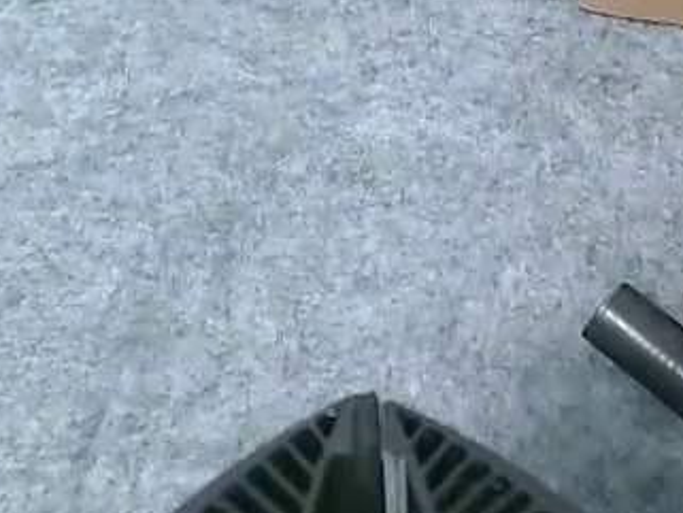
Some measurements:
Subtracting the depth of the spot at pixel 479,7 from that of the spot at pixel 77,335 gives -49 mm.
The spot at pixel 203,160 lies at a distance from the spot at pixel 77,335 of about 58 mm.
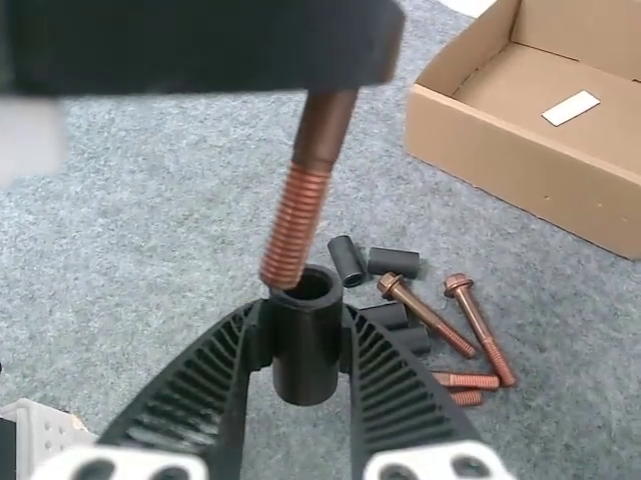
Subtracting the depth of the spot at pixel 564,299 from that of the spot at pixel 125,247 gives 55 mm.
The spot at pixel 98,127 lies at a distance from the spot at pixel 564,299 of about 425 mm.
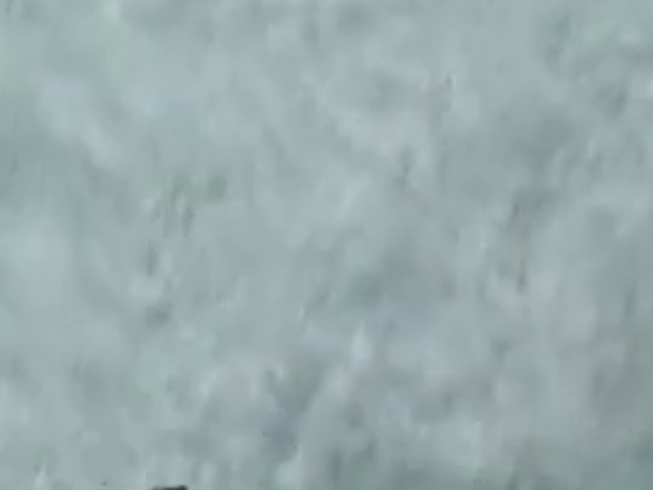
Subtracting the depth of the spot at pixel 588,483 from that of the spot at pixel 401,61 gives 34 mm.
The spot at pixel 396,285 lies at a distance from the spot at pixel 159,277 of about 40 mm.
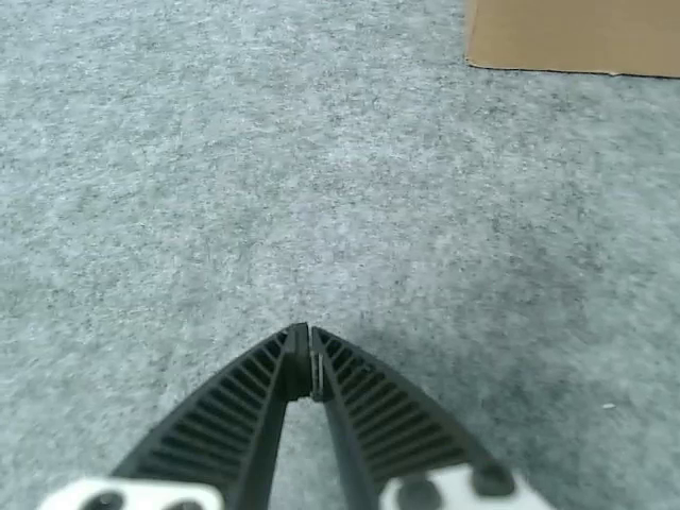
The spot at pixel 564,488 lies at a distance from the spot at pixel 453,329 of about 58 mm.
